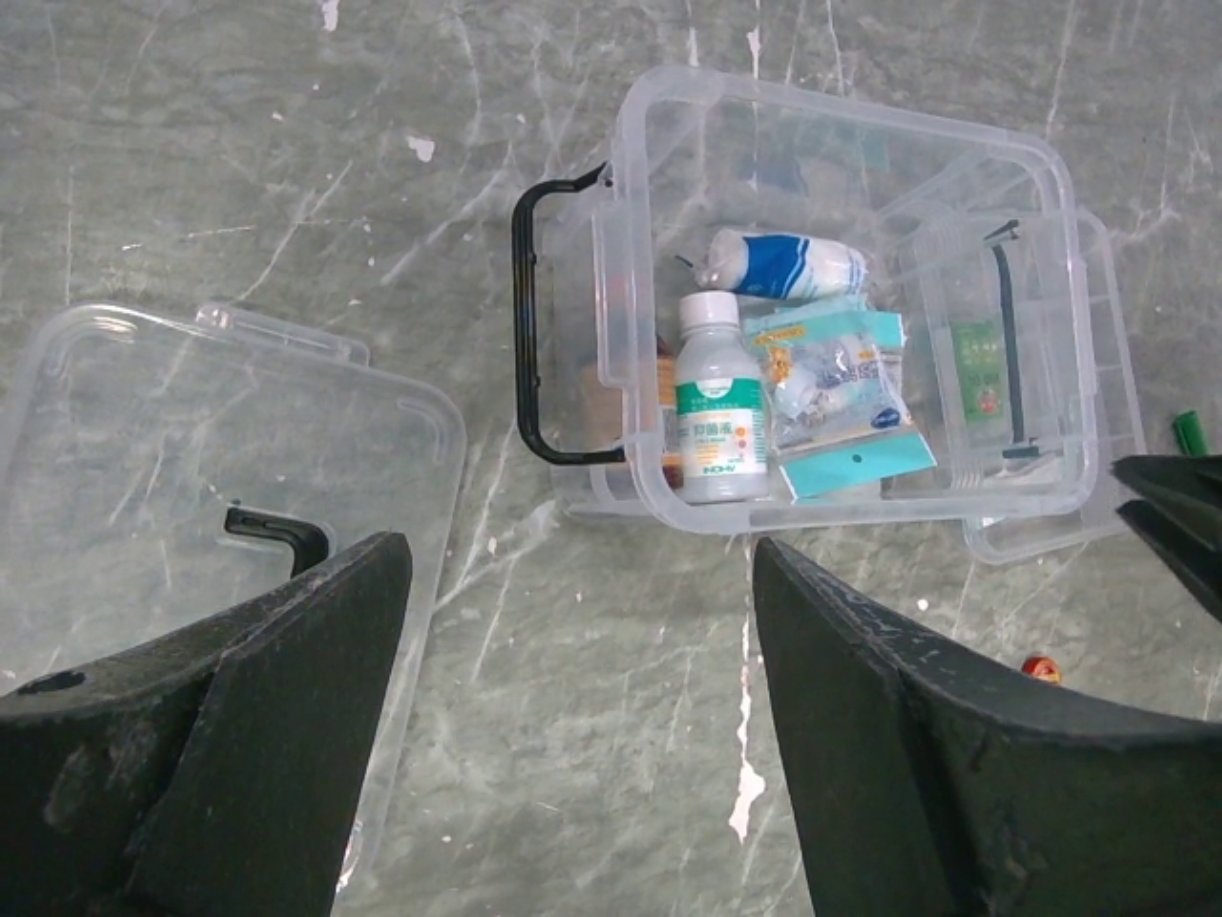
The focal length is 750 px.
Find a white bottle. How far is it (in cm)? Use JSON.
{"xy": [718, 381], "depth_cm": 34.6}
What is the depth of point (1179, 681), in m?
0.50
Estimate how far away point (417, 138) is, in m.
0.35
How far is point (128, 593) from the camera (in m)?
0.29
